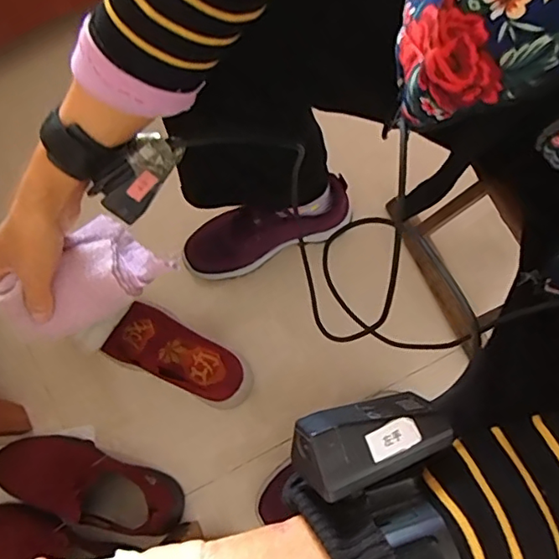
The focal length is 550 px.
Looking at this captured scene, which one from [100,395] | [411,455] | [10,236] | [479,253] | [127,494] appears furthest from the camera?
[479,253]

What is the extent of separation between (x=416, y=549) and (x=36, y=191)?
337 millimetres

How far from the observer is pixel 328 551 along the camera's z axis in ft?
0.720

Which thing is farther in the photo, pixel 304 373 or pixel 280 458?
pixel 304 373

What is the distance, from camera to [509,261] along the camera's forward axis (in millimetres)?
824

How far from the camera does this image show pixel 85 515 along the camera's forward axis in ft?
2.089

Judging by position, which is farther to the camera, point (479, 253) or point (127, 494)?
point (479, 253)

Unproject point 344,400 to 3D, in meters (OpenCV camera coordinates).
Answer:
(0.089, 0.166, 0.752)

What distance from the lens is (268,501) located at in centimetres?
67.3

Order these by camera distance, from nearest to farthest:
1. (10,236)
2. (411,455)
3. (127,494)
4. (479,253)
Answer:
(411,455), (10,236), (127,494), (479,253)

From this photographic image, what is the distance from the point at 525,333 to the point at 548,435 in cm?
11.8

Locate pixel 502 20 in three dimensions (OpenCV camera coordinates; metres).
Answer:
(0.098, -0.114, 0.248)

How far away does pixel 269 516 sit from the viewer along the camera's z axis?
0.659 m

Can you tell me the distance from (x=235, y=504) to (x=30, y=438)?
281 millimetres

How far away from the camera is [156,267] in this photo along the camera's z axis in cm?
48.1

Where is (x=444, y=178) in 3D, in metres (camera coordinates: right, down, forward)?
(0.157, -0.095, 0.529)

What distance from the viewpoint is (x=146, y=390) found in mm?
754

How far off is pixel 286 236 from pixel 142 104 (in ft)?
1.339

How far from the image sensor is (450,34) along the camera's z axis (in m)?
0.279

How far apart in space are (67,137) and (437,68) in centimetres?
23.7

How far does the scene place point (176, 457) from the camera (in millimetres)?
724

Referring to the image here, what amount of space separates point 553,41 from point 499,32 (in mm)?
25

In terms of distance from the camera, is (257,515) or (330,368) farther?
(330,368)
